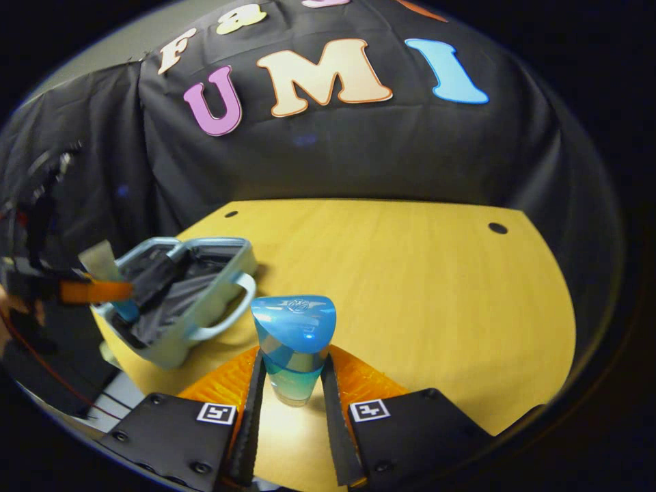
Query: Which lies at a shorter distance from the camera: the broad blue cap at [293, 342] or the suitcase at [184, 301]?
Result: broad blue cap
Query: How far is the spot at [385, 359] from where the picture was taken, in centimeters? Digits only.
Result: 25.4
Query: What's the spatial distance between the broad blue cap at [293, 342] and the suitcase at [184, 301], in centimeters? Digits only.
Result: 41.2
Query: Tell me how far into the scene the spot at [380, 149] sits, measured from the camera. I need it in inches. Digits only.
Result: 22.9
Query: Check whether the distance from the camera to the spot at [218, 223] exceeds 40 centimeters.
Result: yes
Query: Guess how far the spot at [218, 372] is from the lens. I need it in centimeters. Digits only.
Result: 9.0
